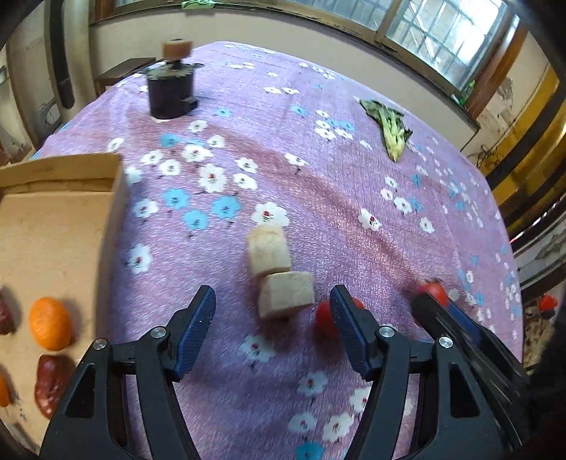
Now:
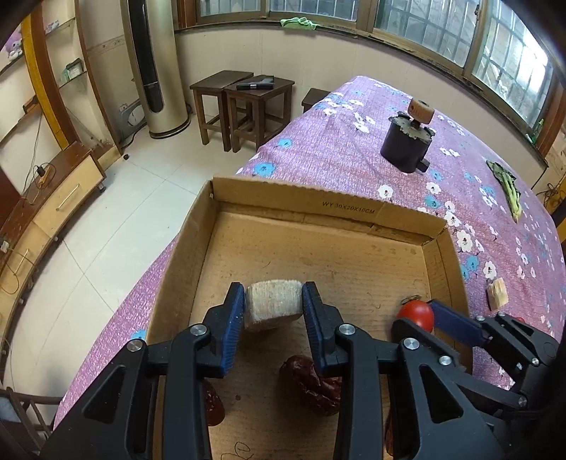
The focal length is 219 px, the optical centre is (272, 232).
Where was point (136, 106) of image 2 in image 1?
[52, 105]
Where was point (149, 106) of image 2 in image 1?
[62, 103]
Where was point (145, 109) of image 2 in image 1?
[59, 106]
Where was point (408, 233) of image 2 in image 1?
[93, 180]
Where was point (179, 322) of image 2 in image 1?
out of view
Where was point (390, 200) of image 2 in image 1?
[115, 152]
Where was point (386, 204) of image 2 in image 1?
[54, 159]
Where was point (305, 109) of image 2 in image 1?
hidden
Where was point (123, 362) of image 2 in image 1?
on the gripper
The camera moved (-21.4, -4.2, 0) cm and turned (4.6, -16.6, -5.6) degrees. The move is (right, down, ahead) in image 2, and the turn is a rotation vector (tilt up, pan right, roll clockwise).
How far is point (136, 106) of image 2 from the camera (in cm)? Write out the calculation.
Same point in image 1: (52, 105)
Lens distortion: too large to triangulate
Depth ≈ 136.7 cm
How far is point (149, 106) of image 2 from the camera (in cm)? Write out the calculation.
Same point in image 1: (62, 103)
Lens distortion: too large to triangulate
Depth ≈ 125.8 cm
